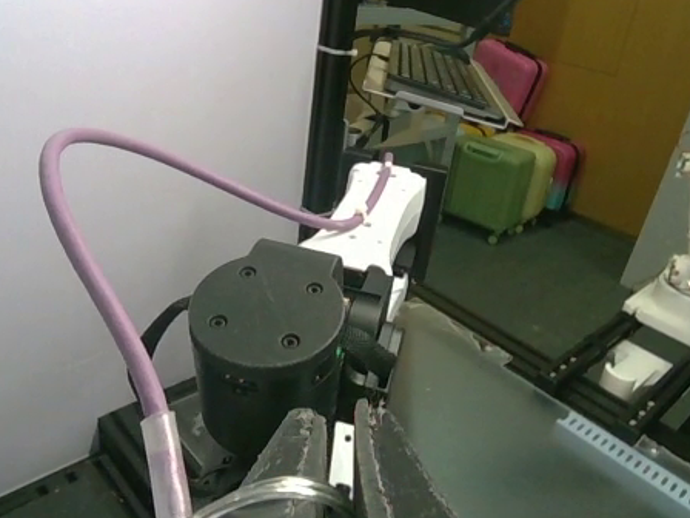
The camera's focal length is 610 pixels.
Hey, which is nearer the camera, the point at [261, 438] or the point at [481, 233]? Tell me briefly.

The nearer one is the point at [261, 438].

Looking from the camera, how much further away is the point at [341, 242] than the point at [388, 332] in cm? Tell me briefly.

Estimated 6.3 cm.

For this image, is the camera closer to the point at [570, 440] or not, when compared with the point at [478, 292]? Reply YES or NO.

YES.

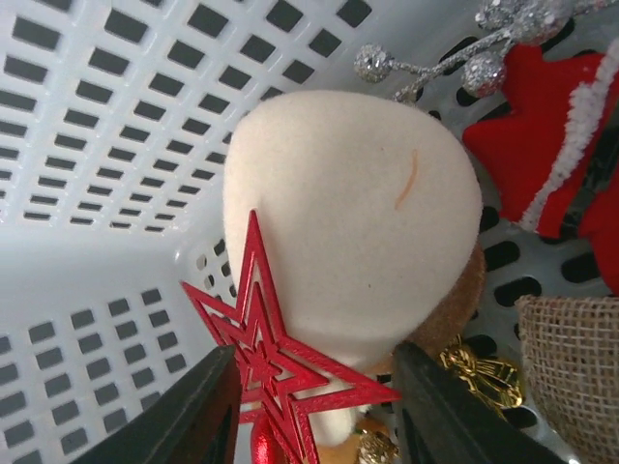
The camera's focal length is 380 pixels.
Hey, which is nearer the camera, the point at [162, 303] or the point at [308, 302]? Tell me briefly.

The nearer one is the point at [308, 302].

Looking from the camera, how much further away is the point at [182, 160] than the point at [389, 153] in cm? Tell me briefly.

Estimated 4.4 cm.

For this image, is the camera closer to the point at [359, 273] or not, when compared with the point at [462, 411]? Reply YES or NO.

NO.

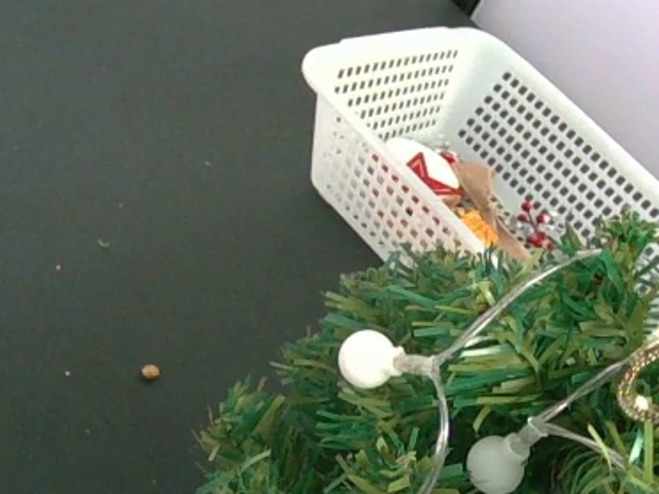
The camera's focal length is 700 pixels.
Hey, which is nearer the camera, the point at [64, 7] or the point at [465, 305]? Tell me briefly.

The nearer one is the point at [465, 305].

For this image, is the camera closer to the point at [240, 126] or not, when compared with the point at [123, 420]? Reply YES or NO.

NO.

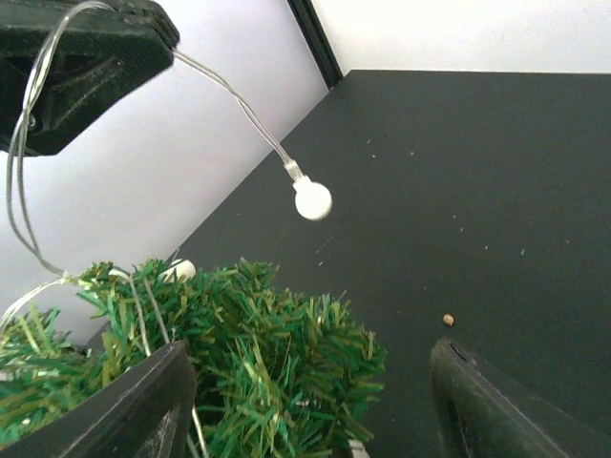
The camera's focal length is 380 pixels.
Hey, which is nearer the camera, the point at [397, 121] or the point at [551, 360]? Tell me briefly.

The nearer one is the point at [551, 360].

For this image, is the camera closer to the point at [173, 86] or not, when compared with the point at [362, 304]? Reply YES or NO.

NO.

